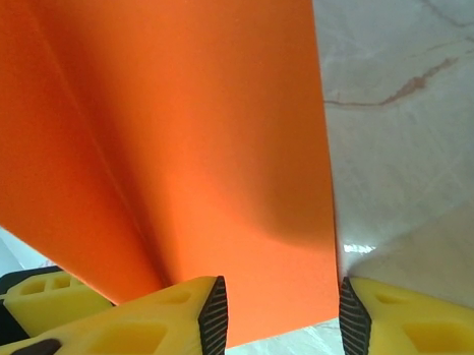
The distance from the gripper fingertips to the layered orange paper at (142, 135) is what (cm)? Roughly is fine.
5 centimeters
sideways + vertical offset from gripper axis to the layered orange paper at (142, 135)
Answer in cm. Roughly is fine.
4 centimeters to the left, then 3 centimeters up
